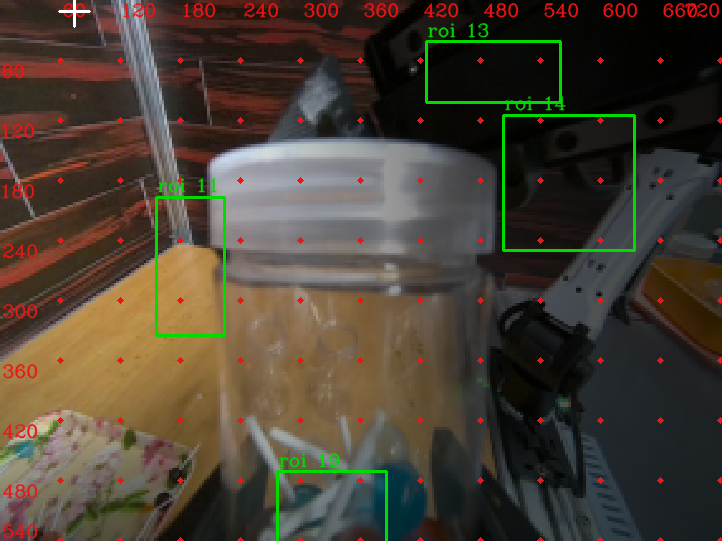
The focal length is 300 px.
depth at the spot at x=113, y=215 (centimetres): 57.2
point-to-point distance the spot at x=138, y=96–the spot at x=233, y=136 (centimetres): 19.4
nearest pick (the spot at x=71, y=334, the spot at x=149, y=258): spot at x=71, y=334
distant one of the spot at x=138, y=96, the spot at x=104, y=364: spot at x=138, y=96
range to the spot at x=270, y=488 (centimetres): 5.9
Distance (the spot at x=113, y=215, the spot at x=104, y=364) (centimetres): 29.9
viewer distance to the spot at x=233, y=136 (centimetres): 64.1
